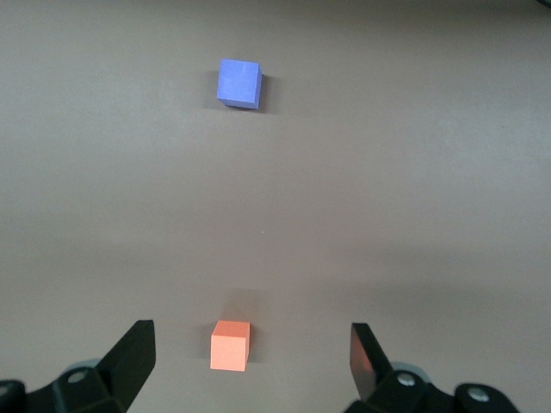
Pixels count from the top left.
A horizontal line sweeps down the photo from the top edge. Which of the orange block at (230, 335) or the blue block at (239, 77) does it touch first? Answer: the blue block
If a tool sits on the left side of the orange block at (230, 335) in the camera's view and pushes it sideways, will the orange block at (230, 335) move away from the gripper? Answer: no
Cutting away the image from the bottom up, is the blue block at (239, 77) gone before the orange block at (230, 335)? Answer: no
